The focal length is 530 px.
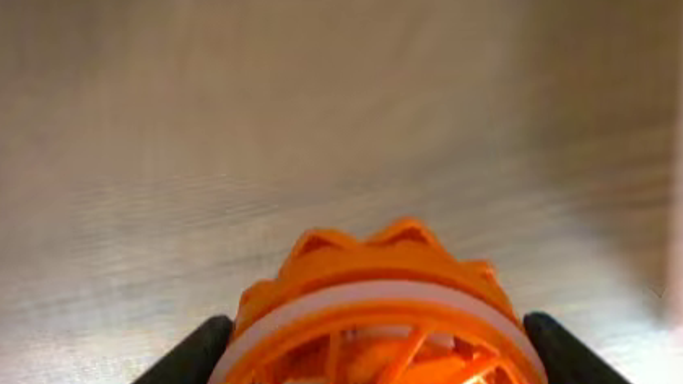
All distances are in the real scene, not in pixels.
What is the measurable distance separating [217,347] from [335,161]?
0.442 ft

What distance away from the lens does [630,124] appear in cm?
20.6

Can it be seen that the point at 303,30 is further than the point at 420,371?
Yes

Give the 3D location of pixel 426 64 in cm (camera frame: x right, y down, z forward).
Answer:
(3.4, -5.0, 20.2)

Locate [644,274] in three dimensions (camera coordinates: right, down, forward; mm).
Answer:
(133, 36, 224)

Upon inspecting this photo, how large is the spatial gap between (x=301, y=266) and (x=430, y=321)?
2.2 cm

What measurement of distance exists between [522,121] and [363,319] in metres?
0.16

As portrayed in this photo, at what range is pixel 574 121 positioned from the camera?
20.6cm

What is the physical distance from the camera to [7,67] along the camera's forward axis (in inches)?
8.17

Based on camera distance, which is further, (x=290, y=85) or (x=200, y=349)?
(x=290, y=85)

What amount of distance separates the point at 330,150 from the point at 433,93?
4.7 cm

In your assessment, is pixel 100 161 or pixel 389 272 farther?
pixel 100 161

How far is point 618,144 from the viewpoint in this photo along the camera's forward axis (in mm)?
208

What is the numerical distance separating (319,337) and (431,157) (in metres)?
0.15

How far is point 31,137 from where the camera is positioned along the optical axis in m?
0.21

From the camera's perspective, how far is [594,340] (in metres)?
0.23

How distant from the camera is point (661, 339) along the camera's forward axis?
0.23m

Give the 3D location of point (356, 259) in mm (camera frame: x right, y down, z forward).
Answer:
(2, 10, 79)

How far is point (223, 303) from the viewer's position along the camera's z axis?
232 mm

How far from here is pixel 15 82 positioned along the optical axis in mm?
209

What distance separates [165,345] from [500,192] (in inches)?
6.20
